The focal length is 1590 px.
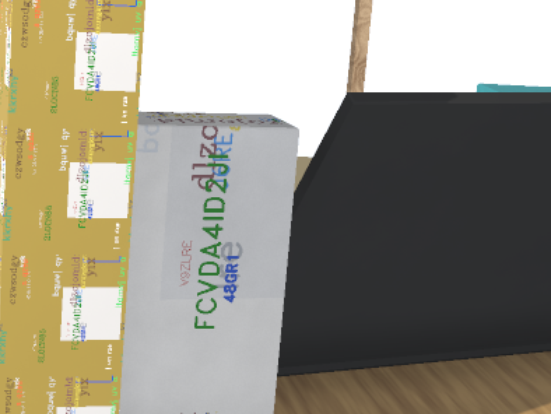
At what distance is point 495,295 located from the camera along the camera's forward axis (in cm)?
97.1

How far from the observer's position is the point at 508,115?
832mm

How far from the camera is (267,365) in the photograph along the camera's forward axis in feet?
2.604

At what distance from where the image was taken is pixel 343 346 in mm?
951

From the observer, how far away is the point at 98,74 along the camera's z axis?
0.640 meters

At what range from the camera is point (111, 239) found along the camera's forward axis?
0.658 metres
